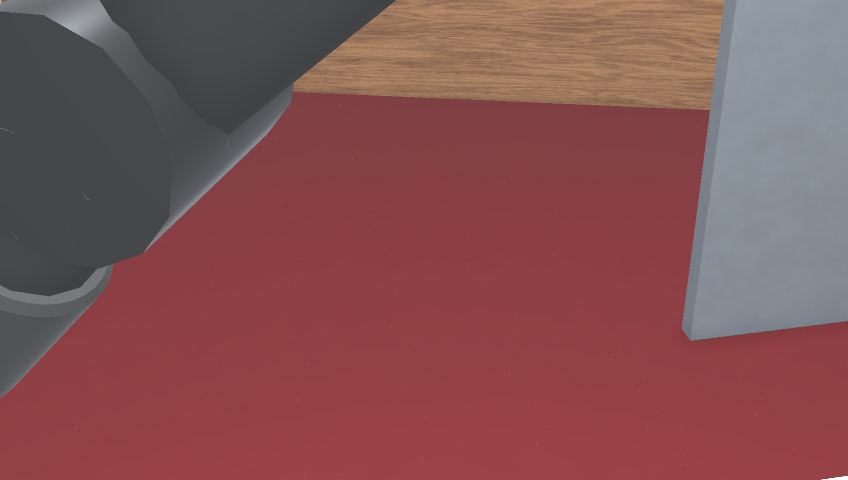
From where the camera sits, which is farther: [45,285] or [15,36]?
[45,285]

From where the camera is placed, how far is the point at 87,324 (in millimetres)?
2070

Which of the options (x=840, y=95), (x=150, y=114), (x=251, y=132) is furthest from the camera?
(x=840, y=95)

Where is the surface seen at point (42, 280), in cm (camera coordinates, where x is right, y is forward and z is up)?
(-12.1, 30.9, -1.3)

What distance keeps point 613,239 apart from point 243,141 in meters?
2.083

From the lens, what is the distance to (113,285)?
7.219ft

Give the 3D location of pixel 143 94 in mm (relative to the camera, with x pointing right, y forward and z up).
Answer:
(-70, 241, 36)

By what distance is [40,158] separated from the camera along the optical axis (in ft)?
0.857

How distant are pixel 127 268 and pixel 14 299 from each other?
2.034m

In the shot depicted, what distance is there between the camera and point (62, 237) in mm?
273

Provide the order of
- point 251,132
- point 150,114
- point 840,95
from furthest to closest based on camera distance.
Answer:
point 840,95
point 251,132
point 150,114

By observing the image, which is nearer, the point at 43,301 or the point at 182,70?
the point at 182,70

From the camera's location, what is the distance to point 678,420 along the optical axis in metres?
1.756

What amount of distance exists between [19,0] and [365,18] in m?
0.089

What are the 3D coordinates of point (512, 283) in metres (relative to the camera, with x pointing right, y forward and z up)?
(0.197, 2.161, -0.097)

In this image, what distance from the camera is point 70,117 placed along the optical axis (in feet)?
0.824

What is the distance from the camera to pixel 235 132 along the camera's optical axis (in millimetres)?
285

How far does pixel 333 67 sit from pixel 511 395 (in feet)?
5.271

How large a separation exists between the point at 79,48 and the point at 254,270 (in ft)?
6.646

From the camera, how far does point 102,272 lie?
33.9 cm

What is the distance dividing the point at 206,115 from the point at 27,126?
0.153 ft

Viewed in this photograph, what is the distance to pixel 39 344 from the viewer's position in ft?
1.090

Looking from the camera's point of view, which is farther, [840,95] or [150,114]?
[840,95]
